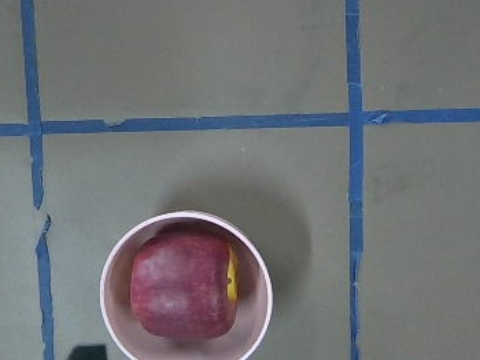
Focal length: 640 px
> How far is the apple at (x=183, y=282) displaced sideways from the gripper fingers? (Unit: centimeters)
6.1 centimeters left
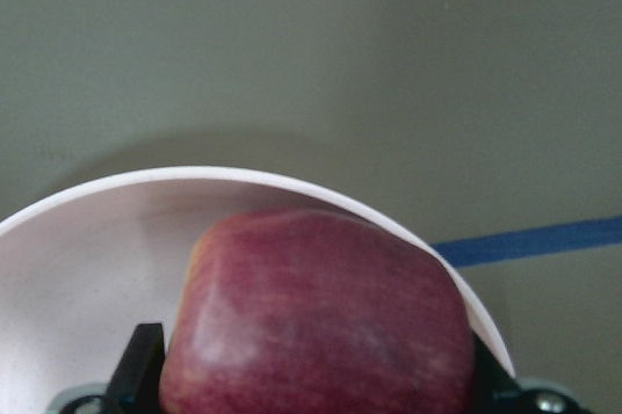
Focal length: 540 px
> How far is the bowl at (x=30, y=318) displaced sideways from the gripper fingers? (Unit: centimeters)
8.5 centimeters left
